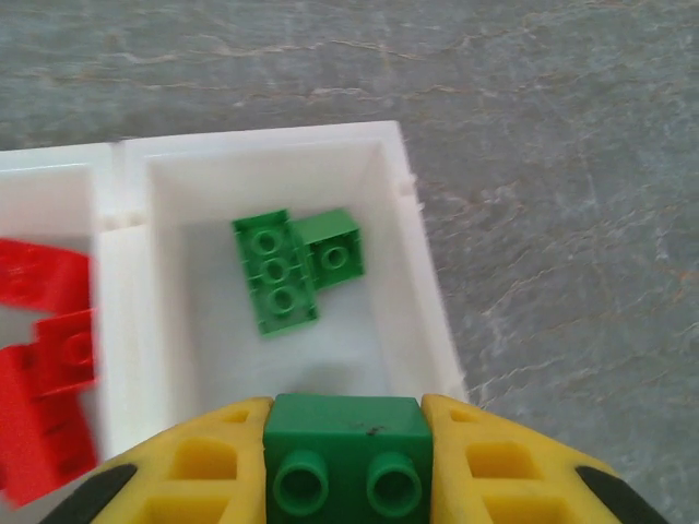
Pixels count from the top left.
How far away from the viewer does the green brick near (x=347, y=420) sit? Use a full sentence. Seen from the camera, the green brick near (x=347, y=420) lies at a depth of 7.3 centimetres.
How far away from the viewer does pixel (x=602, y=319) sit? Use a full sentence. Seen from the camera, pixel (x=602, y=319) lies at a depth of 27.7 centimetres.
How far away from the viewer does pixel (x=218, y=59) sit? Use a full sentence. Seen from the camera, pixel (x=218, y=59) lies at a depth of 28.0 centimetres.
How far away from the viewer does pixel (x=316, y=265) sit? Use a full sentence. Seen from the camera, pixel (x=316, y=265) lies at a depth of 22.9 centimetres.
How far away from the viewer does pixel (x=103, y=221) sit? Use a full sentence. Seen from the camera, pixel (x=103, y=221) lies at a depth of 16.1 centimetres.
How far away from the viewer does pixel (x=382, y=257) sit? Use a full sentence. Seen from the camera, pixel (x=382, y=257) lies at a depth of 21.3 centimetres.
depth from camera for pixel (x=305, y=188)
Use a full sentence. Along the camera's viewing axis, pixel (x=305, y=188) is 21.8 centimetres out.
